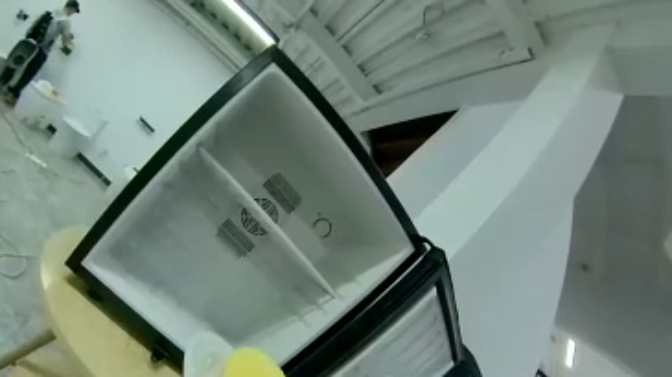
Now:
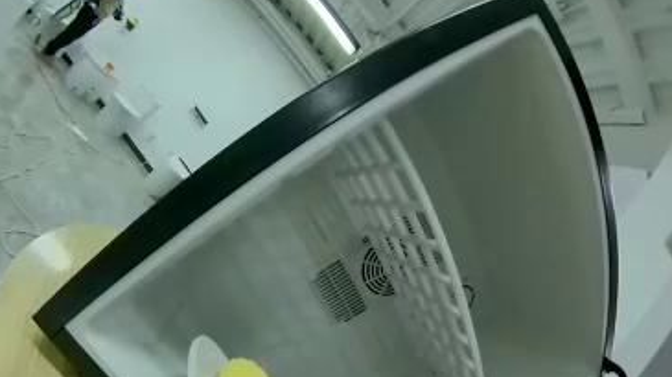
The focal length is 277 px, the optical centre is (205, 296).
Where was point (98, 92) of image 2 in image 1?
[48, 119]
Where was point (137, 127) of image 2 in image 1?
[89, 146]
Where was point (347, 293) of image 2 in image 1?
[239, 237]
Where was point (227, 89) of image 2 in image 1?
[165, 95]
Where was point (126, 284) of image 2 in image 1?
[106, 237]
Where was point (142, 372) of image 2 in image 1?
[120, 284]
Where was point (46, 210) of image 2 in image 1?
[25, 234]
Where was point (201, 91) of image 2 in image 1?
[142, 101]
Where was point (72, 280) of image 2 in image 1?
[83, 241]
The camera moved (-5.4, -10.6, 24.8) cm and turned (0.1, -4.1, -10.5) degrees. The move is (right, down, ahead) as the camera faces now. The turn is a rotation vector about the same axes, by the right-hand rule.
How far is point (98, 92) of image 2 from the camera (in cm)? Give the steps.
Match in image 1: (48, 119)
Lens distortion: too large to triangulate
Estimated depth ≈ 280.2 cm
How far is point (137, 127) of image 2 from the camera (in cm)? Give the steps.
Match in image 1: (89, 146)
Lens distortion: too large to triangulate
Estimated depth ≈ 324.3 cm
